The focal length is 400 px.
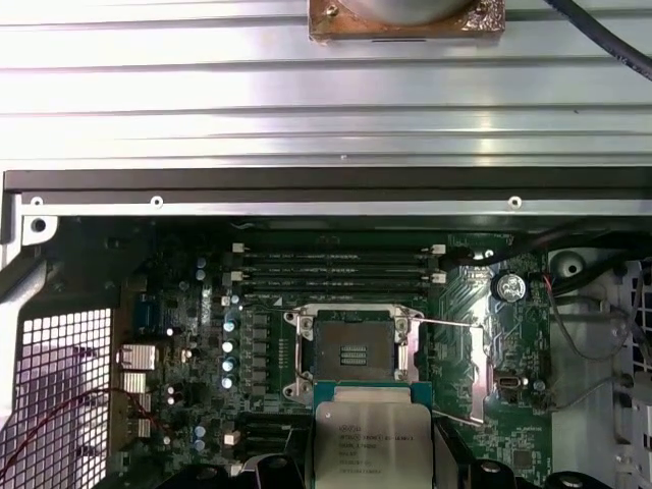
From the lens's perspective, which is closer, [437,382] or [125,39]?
[437,382]

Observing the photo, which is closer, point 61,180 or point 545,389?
point 61,180

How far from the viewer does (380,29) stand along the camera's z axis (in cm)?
31.6

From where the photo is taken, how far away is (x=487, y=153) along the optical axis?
1.027ft

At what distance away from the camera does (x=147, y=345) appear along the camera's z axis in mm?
276

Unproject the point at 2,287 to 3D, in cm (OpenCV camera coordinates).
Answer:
(-13.9, 1.6, 17.0)

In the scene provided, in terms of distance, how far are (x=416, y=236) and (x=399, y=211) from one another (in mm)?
148

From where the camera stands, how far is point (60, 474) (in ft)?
0.720

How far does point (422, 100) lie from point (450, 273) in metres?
0.139

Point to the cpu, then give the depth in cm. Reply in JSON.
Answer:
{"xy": [369, 442], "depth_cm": 13.7}

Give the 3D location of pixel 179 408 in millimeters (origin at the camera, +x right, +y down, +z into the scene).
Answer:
(-110, 118, 298)

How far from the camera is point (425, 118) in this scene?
0.317 metres

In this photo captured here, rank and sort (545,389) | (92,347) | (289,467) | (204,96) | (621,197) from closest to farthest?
(289,467)
(621,197)
(92,347)
(545,389)
(204,96)

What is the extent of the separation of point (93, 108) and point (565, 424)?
457 millimetres

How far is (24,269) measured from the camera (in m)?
0.172

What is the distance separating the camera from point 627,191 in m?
0.150

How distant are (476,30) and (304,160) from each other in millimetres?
169

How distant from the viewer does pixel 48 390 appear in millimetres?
213

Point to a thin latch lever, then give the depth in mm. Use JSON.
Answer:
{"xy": [448, 324], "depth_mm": 295}
